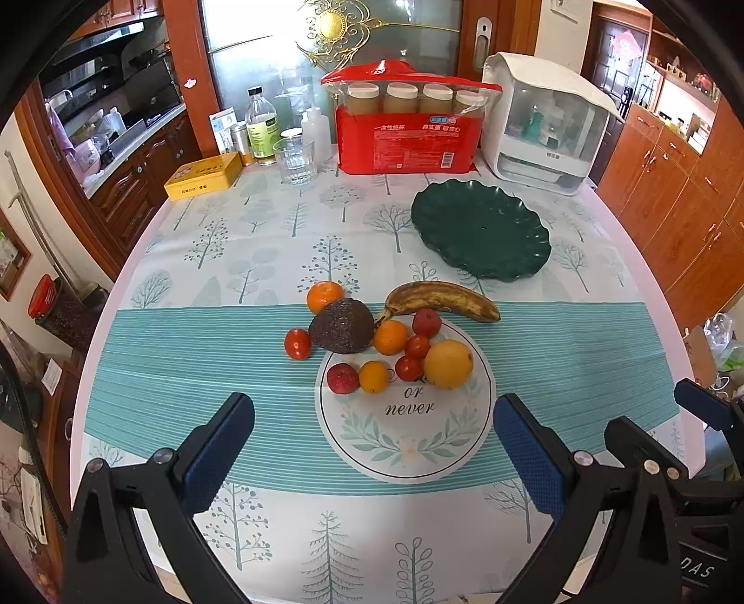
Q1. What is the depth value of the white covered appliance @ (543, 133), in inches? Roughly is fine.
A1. The camera is 17 inches from the white covered appliance @ (543, 133).

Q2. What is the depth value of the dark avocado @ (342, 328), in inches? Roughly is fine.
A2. The camera is 12 inches from the dark avocado @ (342, 328).

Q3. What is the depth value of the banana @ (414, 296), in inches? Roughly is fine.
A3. The camera is 13 inches from the banana @ (414, 296).

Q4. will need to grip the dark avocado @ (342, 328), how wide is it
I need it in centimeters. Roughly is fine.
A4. Roughly 6 centimeters.

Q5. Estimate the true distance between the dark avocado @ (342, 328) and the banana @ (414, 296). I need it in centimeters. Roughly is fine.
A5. It comes to 10 centimeters.

